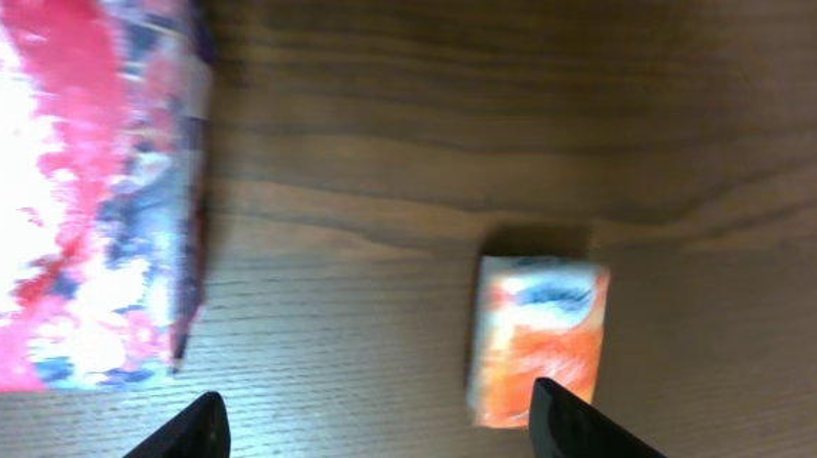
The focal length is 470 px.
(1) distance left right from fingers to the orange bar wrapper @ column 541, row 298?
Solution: 7.4 cm to the right
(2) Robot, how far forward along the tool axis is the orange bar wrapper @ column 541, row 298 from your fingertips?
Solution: 10.2 cm
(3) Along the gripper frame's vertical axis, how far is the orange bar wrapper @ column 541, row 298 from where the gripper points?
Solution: 2.8 cm down
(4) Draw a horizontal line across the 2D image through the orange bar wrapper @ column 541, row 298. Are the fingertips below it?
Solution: yes
